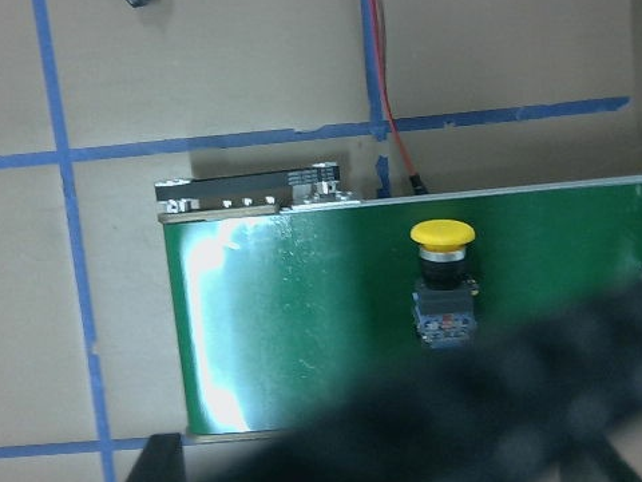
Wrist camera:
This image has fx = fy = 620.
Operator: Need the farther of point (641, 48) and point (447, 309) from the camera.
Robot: Point (641, 48).
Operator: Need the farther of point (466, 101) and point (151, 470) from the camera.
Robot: Point (466, 101).
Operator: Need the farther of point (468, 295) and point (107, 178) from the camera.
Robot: Point (107, 178).
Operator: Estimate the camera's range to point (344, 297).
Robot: 41.6 cm.
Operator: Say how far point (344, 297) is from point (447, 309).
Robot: 6.8 cm.
